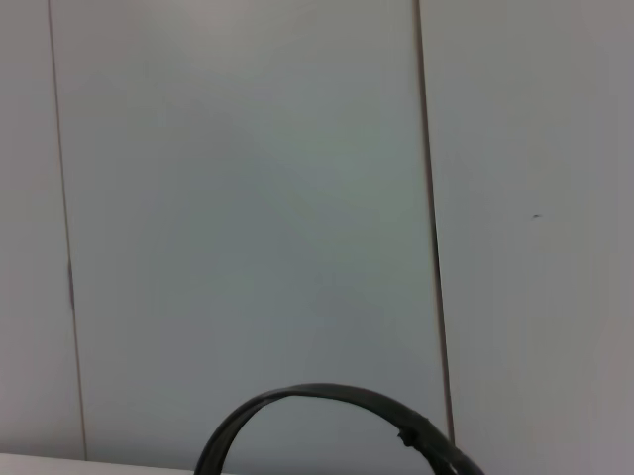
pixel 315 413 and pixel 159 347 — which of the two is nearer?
pixel 315 413

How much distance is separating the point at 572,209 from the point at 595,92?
0.086 m

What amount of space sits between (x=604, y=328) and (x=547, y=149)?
0.139m

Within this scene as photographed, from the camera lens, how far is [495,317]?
47.8cm

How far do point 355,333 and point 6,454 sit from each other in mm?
430

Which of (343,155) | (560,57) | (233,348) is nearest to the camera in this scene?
(560,57)

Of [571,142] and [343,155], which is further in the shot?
[343,155]

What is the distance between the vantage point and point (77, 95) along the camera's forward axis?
2.044 feet

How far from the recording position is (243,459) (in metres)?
0.577

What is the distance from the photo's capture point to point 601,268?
44.7 cm

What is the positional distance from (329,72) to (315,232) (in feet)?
0.457

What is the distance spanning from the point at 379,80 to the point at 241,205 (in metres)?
0.170

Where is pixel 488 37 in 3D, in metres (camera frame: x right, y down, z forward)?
(0.128, -0.156, 0.468)

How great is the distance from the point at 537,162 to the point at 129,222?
392mm

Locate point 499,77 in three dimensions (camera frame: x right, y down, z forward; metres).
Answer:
(0.136, -0.125, 0.466)

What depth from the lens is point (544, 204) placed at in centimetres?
45.9

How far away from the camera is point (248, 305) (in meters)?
0.564

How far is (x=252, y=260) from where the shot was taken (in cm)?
56.0

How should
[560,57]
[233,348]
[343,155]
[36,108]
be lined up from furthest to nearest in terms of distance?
[36,108], [233,348], [343,155], [560,57]

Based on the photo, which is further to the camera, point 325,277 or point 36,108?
point 36,108

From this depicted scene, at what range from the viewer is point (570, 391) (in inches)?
18.10

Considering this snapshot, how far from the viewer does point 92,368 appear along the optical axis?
63.7 centimetres

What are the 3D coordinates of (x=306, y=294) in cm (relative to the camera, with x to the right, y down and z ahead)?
(-1.5, 5.0, 54.0)
